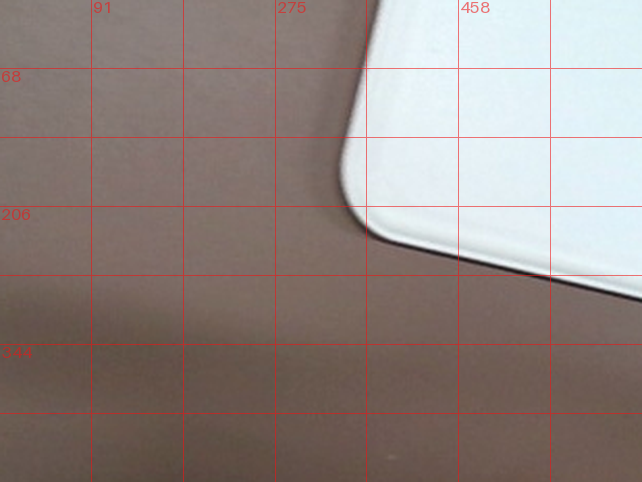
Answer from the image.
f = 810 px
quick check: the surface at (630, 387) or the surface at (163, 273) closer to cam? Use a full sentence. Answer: The nearer to the camera, of the surface at (630, 387) and the surface at (163, 273), is the surface at (163, 273).
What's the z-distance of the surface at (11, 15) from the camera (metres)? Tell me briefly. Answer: The depth at the surface at (11, 15) is 0.334 m.
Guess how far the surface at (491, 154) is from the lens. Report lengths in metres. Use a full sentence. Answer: In camera coordinates, the surface at (491, 154) has a depth of 0.392 m.
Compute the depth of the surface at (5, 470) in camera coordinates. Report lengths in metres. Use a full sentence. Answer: From the viewpoint of this photo, the surface at (5, 470) is 0.351 m away.
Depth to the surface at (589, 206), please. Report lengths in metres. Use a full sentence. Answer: The surface at (589, 206) has a depth from the camera of 0.407 m.
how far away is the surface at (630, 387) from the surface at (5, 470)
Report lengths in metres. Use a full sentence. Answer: The distance separating the surface at (5, 470) and the surface at (630, 387) is roughly 0.315 m.
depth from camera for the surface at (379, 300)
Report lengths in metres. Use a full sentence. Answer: From where the picture was taken, the surface at (379, 300) is about 0.387 m away.
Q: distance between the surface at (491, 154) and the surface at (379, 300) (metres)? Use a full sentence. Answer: Measured point to point, the surface at (491, 154) and the surface at (379, 300) are 0.088 m apart.
